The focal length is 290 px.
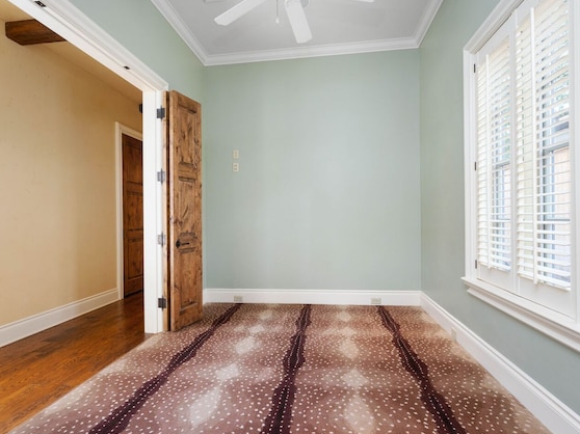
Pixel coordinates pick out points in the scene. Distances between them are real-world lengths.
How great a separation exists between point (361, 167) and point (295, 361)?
2258mm

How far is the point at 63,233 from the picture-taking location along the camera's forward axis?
124 inches

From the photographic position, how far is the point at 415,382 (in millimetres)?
1873

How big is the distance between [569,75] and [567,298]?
101 cm

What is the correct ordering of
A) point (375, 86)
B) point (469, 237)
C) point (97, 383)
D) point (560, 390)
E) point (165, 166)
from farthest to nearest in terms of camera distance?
point (375, 86) > point (165, 166) > point (469, 237) > point (97, 383) > point (560, 390)

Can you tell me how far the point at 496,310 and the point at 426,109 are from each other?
7.04 ft

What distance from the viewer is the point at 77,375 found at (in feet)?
6.50

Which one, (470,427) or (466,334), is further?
(466,334)

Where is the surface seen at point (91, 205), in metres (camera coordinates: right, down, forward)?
(-2.44, -0.15, 3.50)

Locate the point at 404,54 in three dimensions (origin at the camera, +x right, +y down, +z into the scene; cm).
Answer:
(133, -190, 337)

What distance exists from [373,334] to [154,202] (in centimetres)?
234

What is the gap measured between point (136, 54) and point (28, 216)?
1896 mm

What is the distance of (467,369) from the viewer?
202 centimetres

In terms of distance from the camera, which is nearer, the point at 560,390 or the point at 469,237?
the point at 560,390

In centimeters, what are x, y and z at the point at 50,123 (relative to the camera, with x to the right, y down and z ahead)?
(-250, -98, 295)

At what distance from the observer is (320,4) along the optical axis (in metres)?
2.68

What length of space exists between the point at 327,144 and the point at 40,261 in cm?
331

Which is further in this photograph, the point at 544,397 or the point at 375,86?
the point at 375,86

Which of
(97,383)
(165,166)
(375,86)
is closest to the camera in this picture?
(97,383)

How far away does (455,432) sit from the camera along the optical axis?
56.5 inches

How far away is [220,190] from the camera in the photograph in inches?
143

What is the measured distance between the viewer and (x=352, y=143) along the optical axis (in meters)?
3.46

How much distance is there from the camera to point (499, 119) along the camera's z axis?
1900 mm
